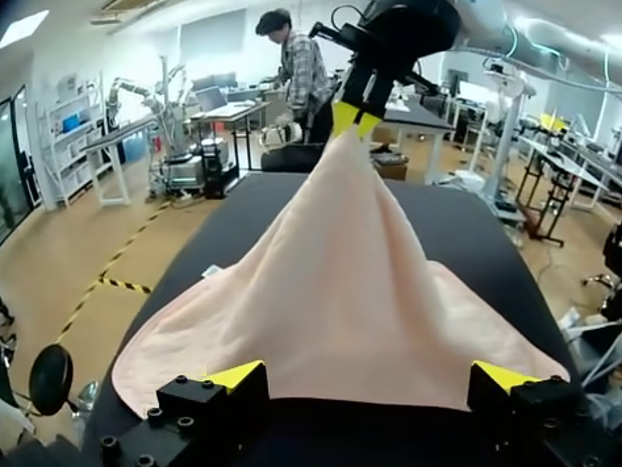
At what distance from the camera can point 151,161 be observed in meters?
3.218

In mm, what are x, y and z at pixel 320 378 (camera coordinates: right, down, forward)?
(5, 163, 286)

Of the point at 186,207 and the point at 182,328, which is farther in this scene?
the point at 186,207

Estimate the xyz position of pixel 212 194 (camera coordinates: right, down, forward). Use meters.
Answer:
(-0.926, -0.375, 2.472)

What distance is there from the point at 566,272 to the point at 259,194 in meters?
2.183

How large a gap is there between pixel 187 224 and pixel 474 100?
4414 millimetres

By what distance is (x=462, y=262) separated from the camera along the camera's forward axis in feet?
1.498

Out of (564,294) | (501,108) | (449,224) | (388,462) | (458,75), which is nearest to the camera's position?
(388,462)

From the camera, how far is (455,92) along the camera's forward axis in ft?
12.234

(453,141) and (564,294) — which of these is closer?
(564,294)

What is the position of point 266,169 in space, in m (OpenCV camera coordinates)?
(-0.319, -0.447, 1.891)

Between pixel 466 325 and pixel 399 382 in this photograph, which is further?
pixel 466 325

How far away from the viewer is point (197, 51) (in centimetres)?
436.9

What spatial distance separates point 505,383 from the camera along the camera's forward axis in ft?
0.194

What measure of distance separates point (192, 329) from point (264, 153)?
5.936ft

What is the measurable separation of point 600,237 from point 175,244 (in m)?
4.183

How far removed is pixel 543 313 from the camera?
33.4cm

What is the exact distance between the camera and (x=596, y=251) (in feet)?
5.336

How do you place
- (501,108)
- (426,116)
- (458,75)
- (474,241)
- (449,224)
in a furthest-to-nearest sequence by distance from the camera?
(458,75), (501,108), (426,116), (449,224), (474,241)

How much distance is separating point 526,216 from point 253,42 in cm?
509.8

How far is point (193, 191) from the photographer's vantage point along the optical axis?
249.4 centimetres

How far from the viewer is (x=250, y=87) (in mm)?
4676

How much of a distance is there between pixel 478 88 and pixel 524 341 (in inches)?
187.51
